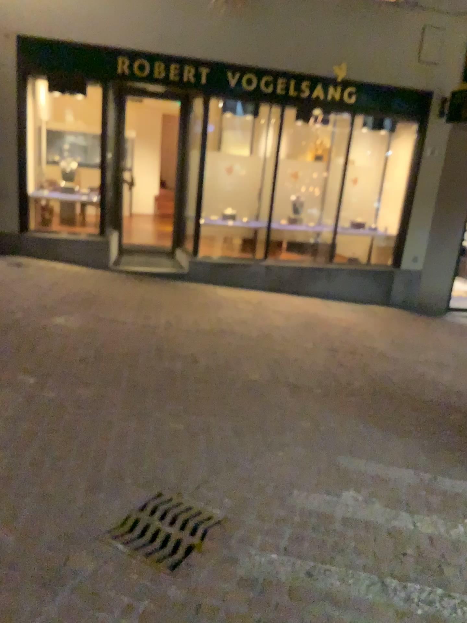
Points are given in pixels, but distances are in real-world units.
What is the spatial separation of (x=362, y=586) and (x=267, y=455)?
1.18 meters

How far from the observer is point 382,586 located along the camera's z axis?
2.13m

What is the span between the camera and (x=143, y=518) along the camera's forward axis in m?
2.39

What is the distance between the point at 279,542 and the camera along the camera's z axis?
2350 mm

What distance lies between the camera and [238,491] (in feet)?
9.04

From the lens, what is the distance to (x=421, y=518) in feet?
9.04

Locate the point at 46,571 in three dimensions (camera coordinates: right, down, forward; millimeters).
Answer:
(-694, 994, 1946)

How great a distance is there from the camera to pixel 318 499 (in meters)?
2.80

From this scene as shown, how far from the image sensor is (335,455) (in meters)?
3.41

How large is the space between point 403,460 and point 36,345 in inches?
119

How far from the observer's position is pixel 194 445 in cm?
319

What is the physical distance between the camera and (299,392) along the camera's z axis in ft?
14.8

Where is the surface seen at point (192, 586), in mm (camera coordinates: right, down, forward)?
(-154, 1074, 1993)

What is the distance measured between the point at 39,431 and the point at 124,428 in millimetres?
499

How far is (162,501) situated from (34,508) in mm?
595

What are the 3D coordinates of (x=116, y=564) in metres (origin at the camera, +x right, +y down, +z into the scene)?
(-0.46, 1.02, 2.06)
